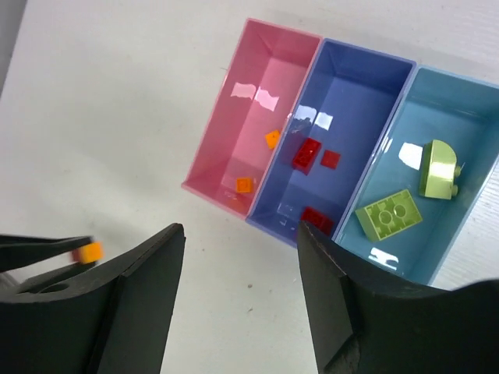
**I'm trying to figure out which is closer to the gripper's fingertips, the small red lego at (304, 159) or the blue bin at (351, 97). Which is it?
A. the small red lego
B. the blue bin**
A.

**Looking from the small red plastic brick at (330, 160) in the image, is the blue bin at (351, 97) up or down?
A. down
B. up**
B.

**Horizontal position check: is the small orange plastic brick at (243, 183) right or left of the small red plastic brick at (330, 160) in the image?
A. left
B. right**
A.

